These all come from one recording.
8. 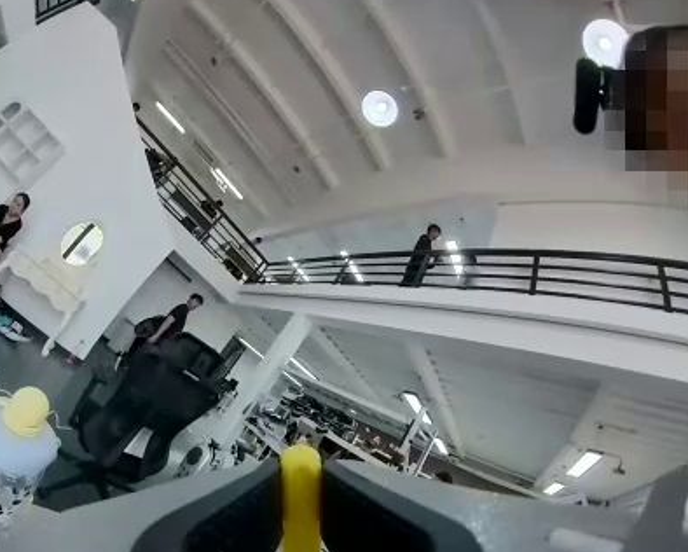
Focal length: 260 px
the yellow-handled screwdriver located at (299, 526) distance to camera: 0.08m
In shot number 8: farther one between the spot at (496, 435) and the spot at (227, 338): the spot at (227, 338)
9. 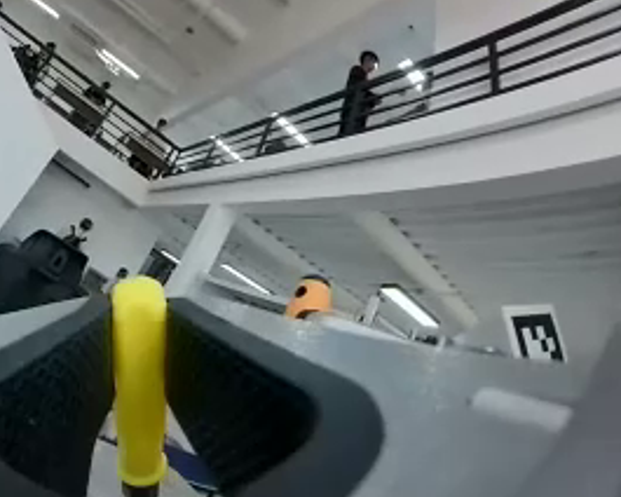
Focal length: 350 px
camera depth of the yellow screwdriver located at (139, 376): 0.11m
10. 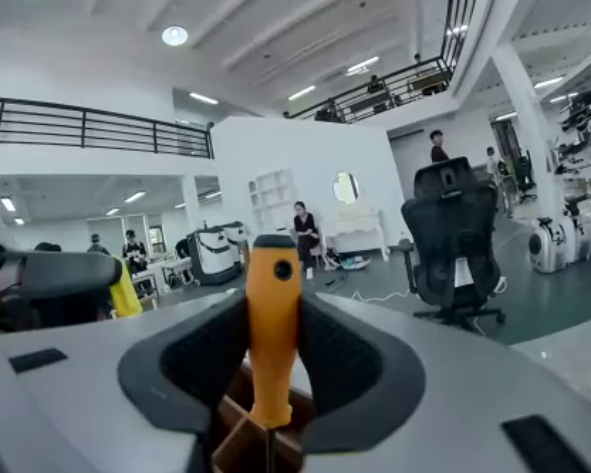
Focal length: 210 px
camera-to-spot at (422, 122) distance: 4.25m
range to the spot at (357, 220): 3.50m
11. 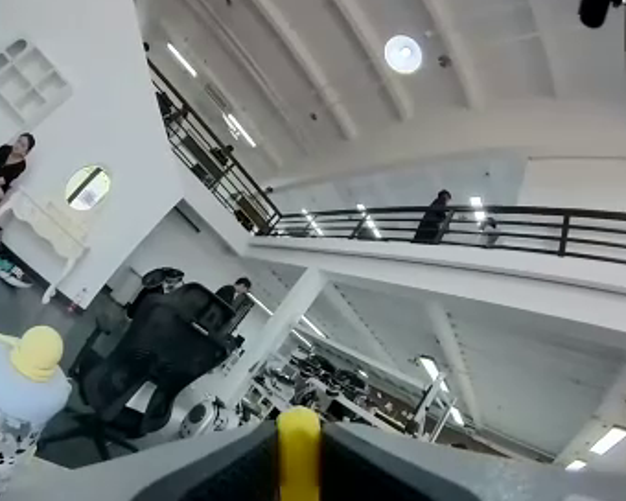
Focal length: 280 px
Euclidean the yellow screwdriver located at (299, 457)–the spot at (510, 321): 2.56m
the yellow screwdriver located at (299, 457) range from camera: 0.09m
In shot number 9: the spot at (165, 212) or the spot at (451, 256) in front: the spot at (451, 256)
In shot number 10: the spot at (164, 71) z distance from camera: 3.71m
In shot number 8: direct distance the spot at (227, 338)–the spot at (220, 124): 5.71m
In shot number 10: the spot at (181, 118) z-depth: 4.85m
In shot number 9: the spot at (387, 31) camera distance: 5.42m
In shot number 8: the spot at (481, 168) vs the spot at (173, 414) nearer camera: the spot at (173, 414)
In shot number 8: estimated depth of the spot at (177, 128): 6.50m
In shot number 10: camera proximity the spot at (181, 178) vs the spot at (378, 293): the spot at (378, 293)
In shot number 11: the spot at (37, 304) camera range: 2.00m
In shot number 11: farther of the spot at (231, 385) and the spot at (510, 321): the spot at (231, 385)
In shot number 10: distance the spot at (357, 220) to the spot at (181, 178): 3.87m
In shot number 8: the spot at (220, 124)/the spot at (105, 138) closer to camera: the spot at (105, 138)
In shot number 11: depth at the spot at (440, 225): 3.40m
